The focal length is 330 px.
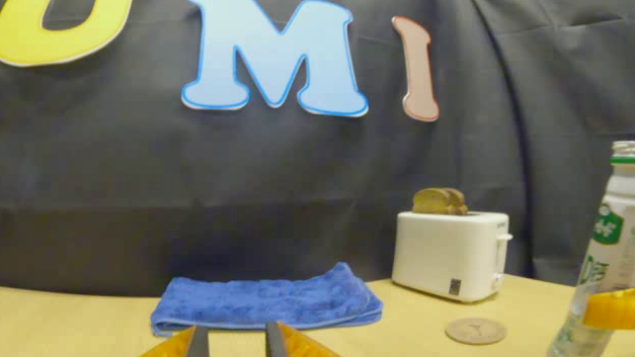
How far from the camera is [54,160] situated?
0.423 m

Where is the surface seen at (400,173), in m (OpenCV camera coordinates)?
(0.194, -0.014, 0.734)

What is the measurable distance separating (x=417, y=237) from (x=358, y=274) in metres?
0.159

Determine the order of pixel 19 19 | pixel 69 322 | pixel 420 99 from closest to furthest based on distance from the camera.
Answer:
pixel 69 322
pixel 19 19
pixel 420 99

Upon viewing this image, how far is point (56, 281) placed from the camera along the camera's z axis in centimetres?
42.6

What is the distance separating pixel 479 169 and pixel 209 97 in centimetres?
74.3

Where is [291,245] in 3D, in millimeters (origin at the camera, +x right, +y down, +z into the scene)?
(-47, 145, 608)

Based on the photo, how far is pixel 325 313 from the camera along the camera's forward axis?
0.461m

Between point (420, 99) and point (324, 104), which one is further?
point (420, 99)

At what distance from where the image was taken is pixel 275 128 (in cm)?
60.0

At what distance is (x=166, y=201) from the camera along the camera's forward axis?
0.510 m

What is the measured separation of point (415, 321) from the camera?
1.507 feet

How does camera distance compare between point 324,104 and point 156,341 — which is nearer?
point 156,341

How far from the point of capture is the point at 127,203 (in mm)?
481

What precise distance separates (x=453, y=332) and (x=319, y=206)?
36.4 centimetres

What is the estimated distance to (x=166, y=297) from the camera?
451mm

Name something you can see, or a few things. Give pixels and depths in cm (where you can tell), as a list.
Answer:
- bottle (603,253)
- coaster (475,331): 39.0 cm
- toaster (450,255): 55.5 cm
- folded blue towel (265,297): 49.4 cm

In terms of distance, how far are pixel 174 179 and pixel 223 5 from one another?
435mm
